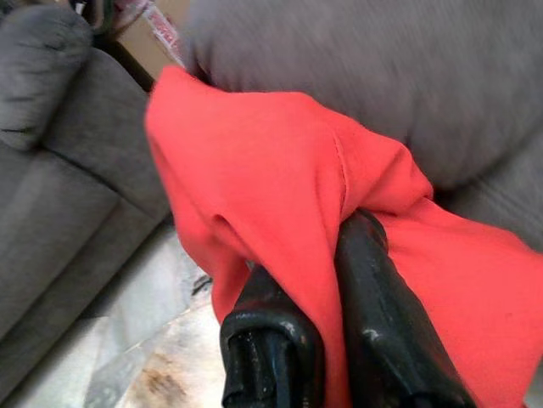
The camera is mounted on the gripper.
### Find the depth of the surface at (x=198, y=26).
23.3 cm

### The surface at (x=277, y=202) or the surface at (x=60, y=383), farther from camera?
the surface at (x=60, y=383)

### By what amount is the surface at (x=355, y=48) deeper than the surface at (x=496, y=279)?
8.4 cm

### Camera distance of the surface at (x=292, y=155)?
7.5 cm

